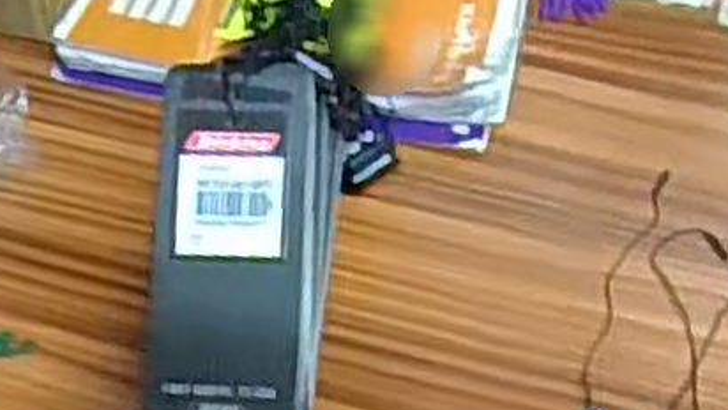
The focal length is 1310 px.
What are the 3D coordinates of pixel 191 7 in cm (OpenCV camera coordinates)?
(-8.2, -9.3, 61.4)

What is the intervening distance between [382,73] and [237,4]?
7.8 cm

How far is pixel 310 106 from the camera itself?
1.458ft

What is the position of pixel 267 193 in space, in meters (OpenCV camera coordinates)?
(-0.032, -0.004, 0.427)

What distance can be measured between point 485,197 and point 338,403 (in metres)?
0.116

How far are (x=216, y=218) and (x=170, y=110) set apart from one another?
39 millimetres

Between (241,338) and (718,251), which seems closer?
(241,338)

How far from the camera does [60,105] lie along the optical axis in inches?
22.70

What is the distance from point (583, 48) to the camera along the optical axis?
2.002ft

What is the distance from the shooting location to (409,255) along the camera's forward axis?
0.528 m

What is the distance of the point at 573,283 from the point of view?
0.519m

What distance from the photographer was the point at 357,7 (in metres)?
0.603

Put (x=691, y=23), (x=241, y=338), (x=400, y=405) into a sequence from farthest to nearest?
1. (x=691, y=23)
2. (x=400, y=405)
3. (x=241, y=338)

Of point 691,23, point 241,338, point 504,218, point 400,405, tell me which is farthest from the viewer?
point 691,23

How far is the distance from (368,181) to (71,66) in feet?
0.492

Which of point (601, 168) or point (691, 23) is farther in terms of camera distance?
point (691, 23)

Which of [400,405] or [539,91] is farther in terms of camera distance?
[539,91]

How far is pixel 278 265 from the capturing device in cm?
42.1

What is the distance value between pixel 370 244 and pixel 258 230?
0.362 feet

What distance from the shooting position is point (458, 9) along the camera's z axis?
0.601 m

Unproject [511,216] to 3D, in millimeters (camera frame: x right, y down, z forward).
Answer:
(61, 5, 540)

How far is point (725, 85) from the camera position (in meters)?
0.596

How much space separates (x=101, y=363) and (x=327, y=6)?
204mm
